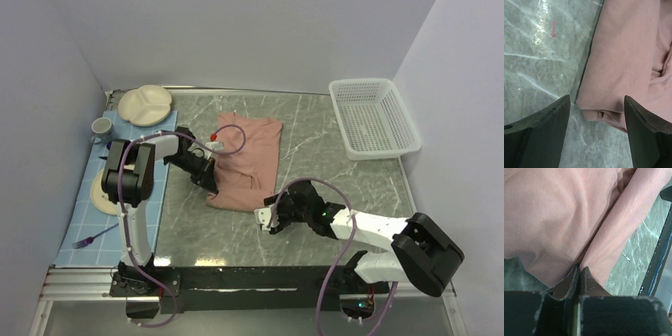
(1) Measure how far the shirt located at <630, 53> and the spot at pixel <621, 145> are from each other.
Solution: 5.6 inches
(2) Is the shirt located at <630, 53> more in the foreground than the spot at pixel <621, 145>?
Solution: Yep
(3) Checking: how far is the spot at pixel <529, 70> from my camera right now?
Solution: 6.3 inches
(4) Estimate the distance between the camera and the spot at pixel <593, 78>.
Solution: 6.5 inches
(5) Compute the depth of the spot at pixel <667, 97> in camera coordinates.
Solution: 10.3 inches
(6) In terms of distance from the camera, does the spot at pixel <601, 62> exceed the spot at pixel <523, 161>?
Solution: Yep
(7) How far off is the spot at pixel <511, 44> from whoever took this picture?
Solution: 5.9 inches
